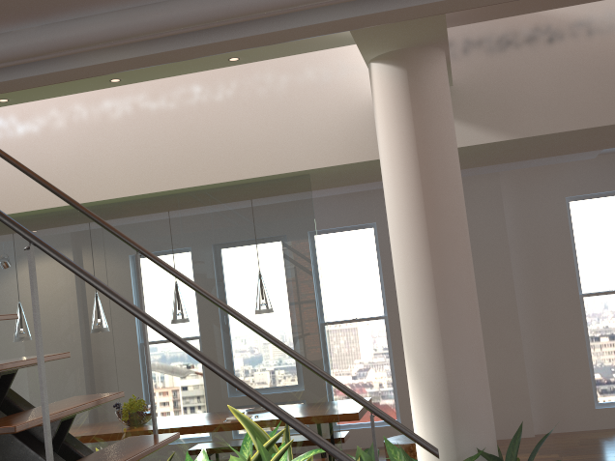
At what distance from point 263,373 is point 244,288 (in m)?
0.46

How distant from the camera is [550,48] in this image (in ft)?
13.8

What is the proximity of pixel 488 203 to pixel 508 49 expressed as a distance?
15.2ft

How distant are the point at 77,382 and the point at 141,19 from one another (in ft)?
10.4

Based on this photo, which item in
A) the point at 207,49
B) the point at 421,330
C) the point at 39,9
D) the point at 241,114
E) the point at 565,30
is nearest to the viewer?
the point at 39,9

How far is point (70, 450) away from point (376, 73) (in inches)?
75.2

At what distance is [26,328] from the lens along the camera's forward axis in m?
4.80

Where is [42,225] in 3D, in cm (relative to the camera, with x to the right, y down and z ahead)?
(-150, -3, 482)

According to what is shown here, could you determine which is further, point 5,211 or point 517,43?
point 5,211

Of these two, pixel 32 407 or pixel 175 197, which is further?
pixel 175 197

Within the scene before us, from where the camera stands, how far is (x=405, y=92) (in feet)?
11.5

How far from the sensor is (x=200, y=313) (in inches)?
182

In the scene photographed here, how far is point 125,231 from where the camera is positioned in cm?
472

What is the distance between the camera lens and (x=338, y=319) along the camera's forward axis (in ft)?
30.2

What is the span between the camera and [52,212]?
15.8 ft

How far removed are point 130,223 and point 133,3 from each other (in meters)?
2.81

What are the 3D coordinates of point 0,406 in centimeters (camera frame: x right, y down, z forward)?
(-104, 59, 286)

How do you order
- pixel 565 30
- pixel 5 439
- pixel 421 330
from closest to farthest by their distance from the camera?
pixel 5 439 → pixel 421 330 → pixel 565 30

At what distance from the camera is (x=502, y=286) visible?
8.68 metres

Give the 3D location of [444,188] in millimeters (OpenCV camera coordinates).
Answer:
(550, -167, 3469)

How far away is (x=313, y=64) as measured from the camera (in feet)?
14.5

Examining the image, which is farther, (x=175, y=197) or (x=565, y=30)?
(x=175, y=197)

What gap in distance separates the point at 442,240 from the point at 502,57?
4.16 feet
